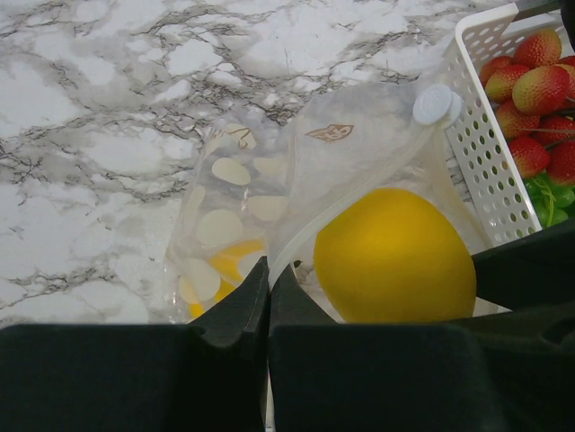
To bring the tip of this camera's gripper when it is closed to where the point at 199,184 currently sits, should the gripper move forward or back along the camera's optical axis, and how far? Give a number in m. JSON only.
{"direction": "forward", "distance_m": 0.204}

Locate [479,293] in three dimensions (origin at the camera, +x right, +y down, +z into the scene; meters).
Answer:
(0.094, 0.036, 0.174)

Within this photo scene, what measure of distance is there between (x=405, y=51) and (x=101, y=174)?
0.352 meters

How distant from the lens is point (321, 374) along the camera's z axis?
0.030 metres

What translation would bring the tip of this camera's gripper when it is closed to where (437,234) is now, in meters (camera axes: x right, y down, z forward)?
(0.071, -0.013, 0.004)

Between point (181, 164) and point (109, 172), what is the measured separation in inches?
2.89

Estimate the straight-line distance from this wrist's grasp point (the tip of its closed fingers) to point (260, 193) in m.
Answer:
0.211

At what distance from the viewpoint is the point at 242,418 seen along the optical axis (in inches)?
2.57

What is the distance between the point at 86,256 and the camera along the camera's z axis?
34.3 cm

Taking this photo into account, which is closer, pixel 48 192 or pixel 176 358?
pixel 176 358

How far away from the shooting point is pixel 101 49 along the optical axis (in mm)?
377

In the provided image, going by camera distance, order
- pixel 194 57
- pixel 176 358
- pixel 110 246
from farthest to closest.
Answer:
pixel 194 57
pixel 110 246
pixel 176 358

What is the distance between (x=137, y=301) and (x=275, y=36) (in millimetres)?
314

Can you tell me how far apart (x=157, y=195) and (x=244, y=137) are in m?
0.107

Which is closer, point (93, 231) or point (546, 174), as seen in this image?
point (546, 174)

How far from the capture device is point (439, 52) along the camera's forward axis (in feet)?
1.279

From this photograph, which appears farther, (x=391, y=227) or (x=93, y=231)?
(x=93, y=231)

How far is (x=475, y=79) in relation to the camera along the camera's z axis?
292 millimetres

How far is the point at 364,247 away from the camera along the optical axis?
0.503 feet

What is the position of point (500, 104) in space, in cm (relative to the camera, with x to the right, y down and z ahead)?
(19.9, -10.9, 32.9)

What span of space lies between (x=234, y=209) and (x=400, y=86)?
0.730ft

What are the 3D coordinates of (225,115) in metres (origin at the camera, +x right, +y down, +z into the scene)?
(-0.069, -0.110, 0.370)

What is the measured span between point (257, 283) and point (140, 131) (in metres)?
0.314

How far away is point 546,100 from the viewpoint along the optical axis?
0.902 feet

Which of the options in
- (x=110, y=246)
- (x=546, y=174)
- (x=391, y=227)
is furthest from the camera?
(x=110, y=246)

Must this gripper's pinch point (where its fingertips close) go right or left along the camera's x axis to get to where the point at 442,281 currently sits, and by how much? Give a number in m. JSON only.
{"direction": "right", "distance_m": 0.072}

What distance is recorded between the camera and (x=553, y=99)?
0.274m
